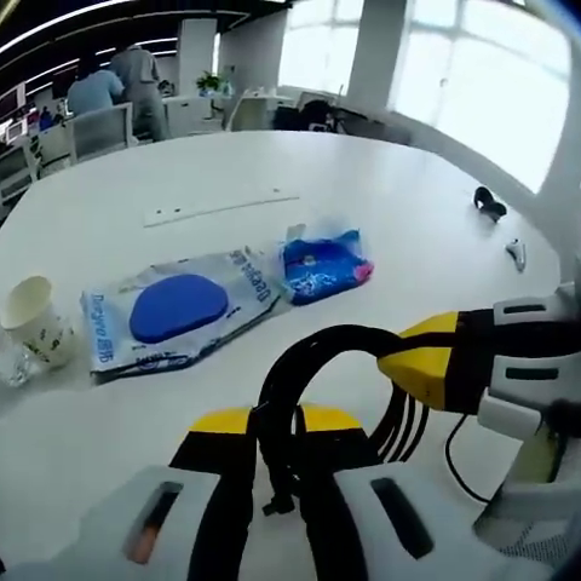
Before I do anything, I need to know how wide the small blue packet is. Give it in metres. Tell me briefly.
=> The small blue packet has a width of 0.075 m.
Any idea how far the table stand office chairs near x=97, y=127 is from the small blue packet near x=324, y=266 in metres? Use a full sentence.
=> The vector from the table stand office chairs to the small blue packet has a length of 1.712 m.
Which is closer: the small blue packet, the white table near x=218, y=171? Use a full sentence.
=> Depth-wise, of the small blue packet and the white table, the nearer is the small blue packet.
